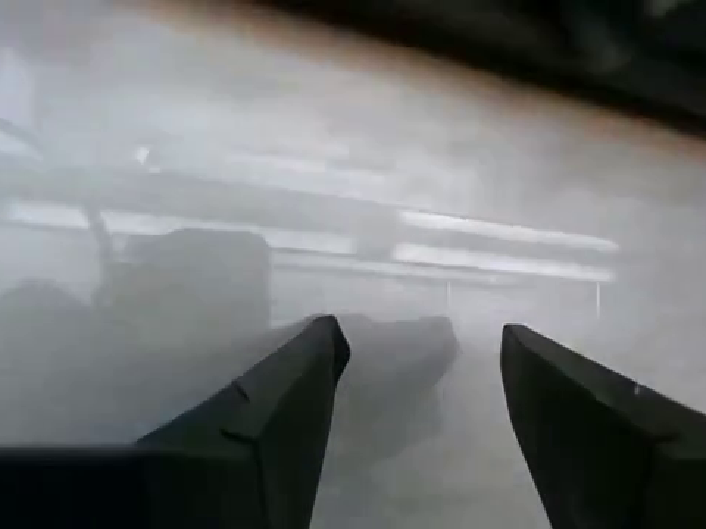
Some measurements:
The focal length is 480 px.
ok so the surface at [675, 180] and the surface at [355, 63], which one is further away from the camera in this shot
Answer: the surface at [675, 180]
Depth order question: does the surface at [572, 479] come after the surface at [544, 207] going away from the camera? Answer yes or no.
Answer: no
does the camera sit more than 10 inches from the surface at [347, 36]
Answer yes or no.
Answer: no
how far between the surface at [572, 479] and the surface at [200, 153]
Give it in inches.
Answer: approx. 3.5 inches
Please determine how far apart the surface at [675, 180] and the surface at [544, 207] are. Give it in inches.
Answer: approx. 1.9 inches
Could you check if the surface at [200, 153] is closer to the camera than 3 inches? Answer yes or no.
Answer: no
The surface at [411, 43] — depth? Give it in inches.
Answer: approx. 4.5 inches
